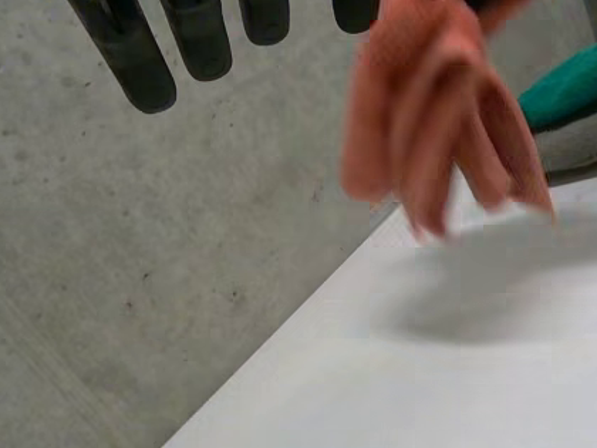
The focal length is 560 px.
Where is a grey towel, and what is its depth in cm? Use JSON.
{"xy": [583, 150], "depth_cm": 59.5}
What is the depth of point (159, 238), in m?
0.689
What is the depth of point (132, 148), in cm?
68.4
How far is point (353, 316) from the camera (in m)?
0.657
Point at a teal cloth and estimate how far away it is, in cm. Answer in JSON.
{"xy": [573, 86], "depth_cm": 60.0}
